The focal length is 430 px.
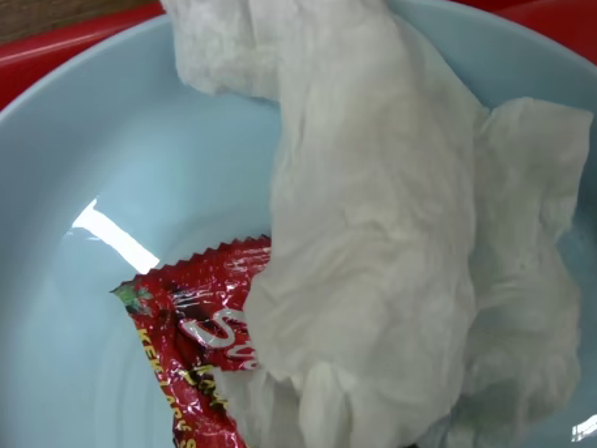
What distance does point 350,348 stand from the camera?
0.229 feet

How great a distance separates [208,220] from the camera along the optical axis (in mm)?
99

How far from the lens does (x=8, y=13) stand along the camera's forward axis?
0.10m

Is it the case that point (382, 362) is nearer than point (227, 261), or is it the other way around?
point (382, 362)

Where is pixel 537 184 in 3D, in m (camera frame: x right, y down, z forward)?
(0.048, -0.008, 0.080)

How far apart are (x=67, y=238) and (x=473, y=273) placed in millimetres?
90

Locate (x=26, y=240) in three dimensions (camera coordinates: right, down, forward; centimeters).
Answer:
(-5.8, 0.4, 9.8)

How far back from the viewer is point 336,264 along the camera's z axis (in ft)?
0.27

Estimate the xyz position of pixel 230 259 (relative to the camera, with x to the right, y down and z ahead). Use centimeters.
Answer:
(-1.5, 0.8, 9.7)

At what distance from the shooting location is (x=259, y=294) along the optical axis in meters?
0.09

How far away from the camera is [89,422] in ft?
0.34

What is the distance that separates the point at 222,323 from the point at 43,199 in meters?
0.05

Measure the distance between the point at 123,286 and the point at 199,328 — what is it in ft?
0.06

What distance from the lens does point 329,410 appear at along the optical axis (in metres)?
0.07

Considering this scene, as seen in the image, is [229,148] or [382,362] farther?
[229,148]

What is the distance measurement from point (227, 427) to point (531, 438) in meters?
0.07

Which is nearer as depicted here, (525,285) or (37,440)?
(525,285)

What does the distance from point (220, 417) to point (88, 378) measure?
32 mm

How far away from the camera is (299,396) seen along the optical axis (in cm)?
7.5

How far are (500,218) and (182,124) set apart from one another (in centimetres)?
7.0

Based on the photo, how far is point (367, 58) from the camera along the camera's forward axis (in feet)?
0.26
